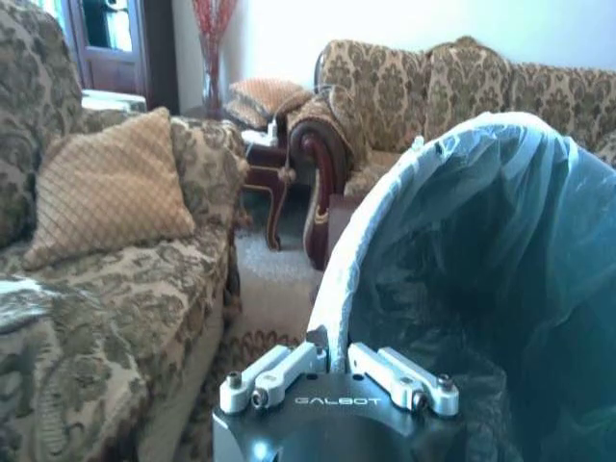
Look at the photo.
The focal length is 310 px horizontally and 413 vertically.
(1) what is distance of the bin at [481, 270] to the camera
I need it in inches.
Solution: 10 inches
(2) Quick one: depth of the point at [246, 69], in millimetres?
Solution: 2395 millimetres
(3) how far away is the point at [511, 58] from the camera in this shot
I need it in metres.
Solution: 2.23 metres
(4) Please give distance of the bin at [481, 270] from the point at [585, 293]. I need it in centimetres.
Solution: 7 centimetres
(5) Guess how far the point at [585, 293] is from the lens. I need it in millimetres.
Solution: 215 millimetres
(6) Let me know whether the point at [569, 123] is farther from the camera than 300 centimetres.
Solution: no
